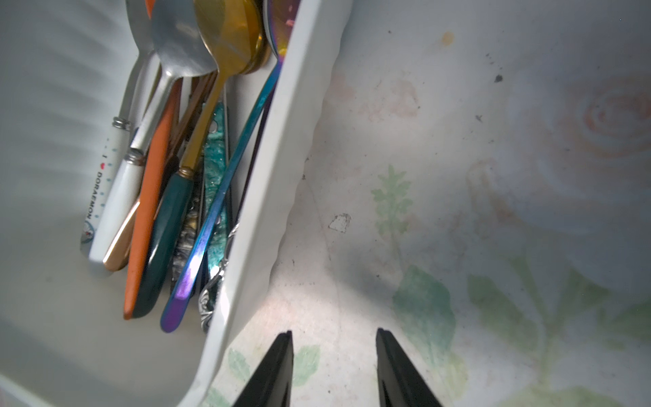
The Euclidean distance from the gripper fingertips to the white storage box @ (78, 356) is 4.5 inches.
